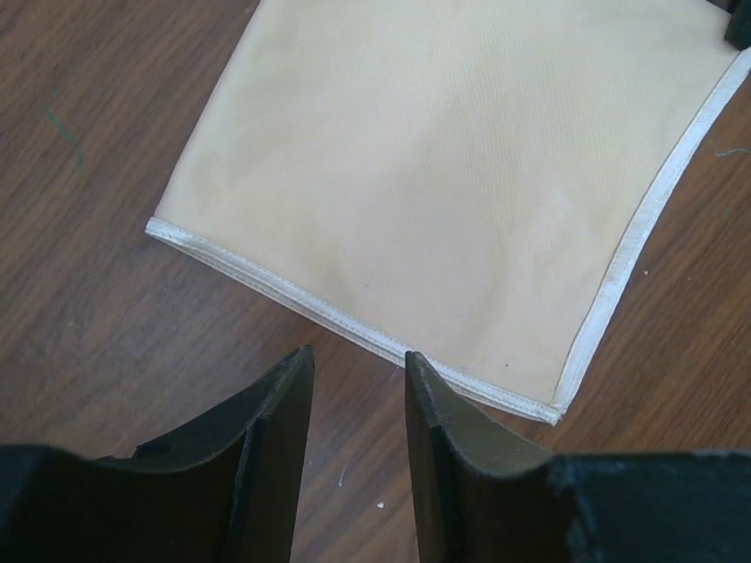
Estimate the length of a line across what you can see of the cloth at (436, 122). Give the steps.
Physical span ≈ 24.4 cm
Edges: (250, 24), (648, 233)
Span in pixels = √((648 − 250)² + (233 − 24)²) = 450 px
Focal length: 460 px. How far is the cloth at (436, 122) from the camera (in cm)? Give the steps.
Depth = focal length × physical span ÷ span in pixels = 460 × 24.4 ÷ 450 = 24.9 cm
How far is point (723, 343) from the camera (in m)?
0.280
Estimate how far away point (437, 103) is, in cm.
24.1
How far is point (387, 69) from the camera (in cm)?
23.5
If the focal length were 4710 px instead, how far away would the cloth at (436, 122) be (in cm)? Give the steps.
Depth = focal length × physical span ÷ span in pixels = 4710 × 24.4 ÷ 450 = 255.4 cm
